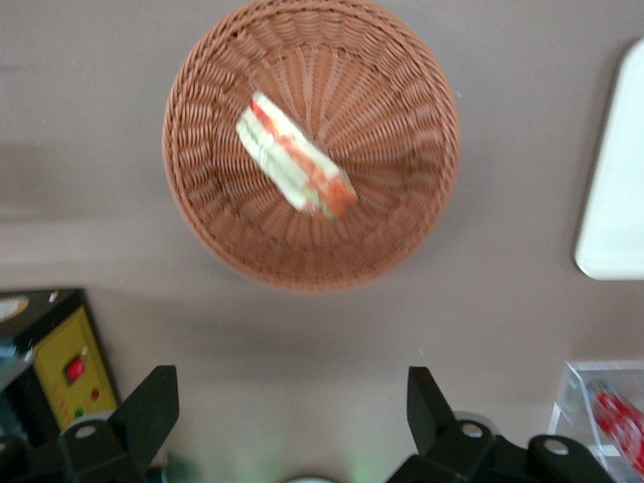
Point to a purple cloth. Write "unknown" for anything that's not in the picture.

unknown

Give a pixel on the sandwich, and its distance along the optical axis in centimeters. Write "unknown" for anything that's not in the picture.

column 297, row 157, 34cm

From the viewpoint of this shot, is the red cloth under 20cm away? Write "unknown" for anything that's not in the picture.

unknown

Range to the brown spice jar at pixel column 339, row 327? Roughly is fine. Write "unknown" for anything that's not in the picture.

unknown

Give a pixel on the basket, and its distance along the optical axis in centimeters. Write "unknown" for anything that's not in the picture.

column 401, row 211, 44cm

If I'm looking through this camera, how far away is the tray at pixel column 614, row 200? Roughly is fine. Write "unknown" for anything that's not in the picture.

45cm

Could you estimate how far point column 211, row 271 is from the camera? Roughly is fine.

50cm

